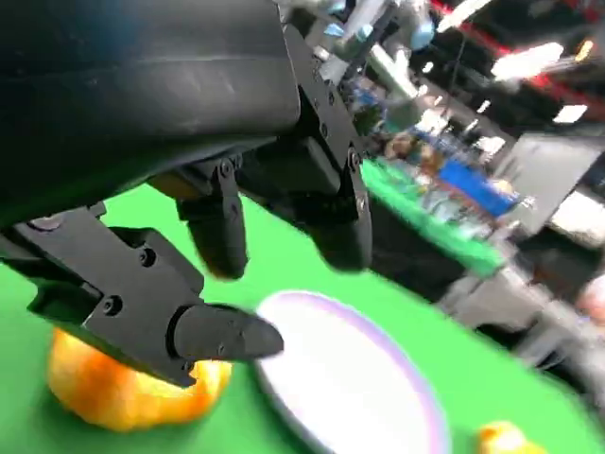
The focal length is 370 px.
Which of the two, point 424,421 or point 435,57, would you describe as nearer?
point 424,421

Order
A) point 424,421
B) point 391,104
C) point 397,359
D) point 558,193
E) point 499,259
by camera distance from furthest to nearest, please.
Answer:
point 391,104 > point 558,193 > point 499,259 > point 397,359 > point 424,421

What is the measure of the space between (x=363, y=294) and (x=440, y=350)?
0.135 meters

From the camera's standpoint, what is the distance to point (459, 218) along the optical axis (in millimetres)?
1157

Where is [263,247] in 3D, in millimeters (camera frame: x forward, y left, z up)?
(510, 60, -26)

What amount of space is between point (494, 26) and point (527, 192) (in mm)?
4394

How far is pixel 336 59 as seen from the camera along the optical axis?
1.643 m

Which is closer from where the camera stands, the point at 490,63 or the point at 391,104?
the point at 391,104

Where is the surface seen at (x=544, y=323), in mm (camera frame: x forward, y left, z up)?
(1188, -762, -306)

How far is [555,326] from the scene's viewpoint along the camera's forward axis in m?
1.150

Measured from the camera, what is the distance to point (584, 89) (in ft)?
15.712

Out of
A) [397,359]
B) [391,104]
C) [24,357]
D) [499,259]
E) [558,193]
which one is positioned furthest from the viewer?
[391,104]

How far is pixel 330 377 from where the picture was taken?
1.106ft

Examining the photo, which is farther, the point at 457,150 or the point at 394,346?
the point at 457,150

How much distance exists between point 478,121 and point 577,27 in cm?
151.0

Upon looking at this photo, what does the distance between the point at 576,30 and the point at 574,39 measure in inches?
5.29

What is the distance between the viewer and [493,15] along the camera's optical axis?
467.4cm

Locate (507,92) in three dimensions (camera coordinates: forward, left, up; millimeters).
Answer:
(5075, -2746, 1882)

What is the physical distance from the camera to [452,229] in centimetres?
113.2

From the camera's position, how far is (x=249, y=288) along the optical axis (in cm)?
39.9

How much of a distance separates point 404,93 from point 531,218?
2.345 feet

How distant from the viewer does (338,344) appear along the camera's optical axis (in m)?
0.391

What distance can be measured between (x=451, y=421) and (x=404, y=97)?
146.2cm
